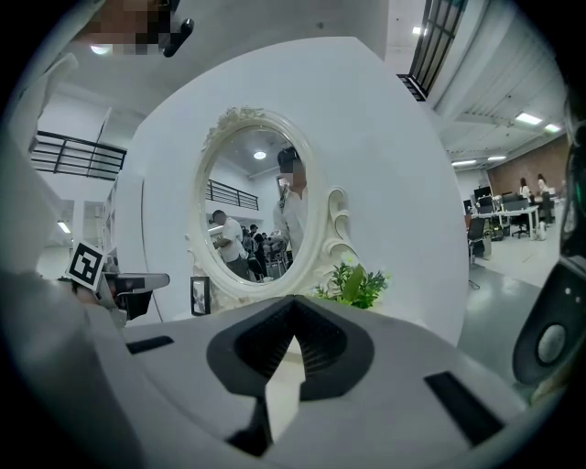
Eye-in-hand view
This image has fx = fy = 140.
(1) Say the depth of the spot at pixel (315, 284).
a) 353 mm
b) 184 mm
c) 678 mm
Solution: a)
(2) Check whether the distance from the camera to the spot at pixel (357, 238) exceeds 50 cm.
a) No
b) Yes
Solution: a)
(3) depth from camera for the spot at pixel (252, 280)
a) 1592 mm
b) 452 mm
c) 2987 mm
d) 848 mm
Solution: b)
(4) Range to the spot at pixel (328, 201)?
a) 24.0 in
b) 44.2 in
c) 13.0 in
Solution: c)
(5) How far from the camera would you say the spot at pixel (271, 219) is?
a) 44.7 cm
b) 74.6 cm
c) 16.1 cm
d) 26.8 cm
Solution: a)
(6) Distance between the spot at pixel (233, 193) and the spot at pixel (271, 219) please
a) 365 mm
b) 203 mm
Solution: b)
